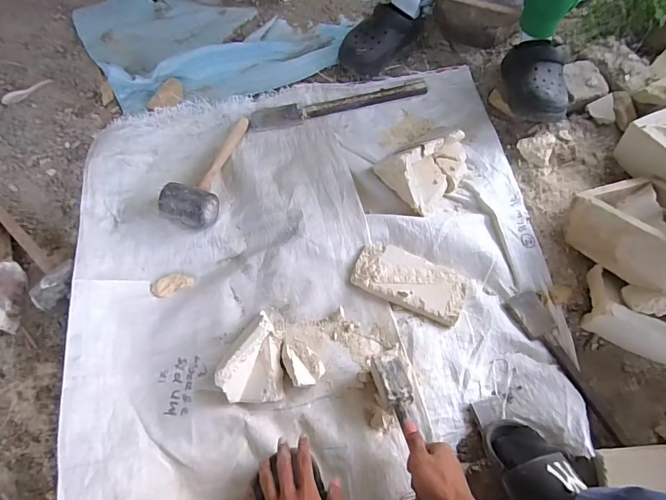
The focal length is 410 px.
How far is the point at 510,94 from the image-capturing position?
916 mm

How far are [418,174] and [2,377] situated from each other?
80.4 centimetres

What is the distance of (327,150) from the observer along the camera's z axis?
34.34 inches

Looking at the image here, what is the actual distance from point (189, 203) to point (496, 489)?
2.219 feet

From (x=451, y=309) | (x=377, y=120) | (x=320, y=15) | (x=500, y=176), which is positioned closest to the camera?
(x=451, y=309)

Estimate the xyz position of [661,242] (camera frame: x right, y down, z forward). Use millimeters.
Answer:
(501, -11, 619)

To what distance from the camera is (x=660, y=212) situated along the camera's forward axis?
2.275ft

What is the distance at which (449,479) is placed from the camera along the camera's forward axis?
19.04 inches

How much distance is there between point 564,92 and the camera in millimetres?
853

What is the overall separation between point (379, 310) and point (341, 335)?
79mm

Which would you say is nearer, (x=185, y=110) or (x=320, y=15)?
(x=185, y=110)

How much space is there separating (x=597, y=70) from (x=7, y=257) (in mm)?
1261

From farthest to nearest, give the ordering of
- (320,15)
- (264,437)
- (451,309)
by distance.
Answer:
(320,15) > (451,309) > (264,437)

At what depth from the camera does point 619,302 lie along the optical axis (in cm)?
67.0

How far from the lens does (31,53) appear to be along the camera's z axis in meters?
1.015

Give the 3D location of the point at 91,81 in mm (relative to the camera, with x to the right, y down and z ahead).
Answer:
(-572, -398, 964)

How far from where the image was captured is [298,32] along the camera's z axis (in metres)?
1.024

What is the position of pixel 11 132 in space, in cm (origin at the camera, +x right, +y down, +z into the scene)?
(-70.9, -25.9, 89.6)

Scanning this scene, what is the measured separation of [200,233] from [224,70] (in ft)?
1.438

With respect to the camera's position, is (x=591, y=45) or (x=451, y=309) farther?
(x=591, y=45)

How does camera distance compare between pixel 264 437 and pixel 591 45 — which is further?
pixel 591 45

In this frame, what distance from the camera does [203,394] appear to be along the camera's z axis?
64.6 centimetres

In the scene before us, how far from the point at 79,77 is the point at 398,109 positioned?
76.3cm
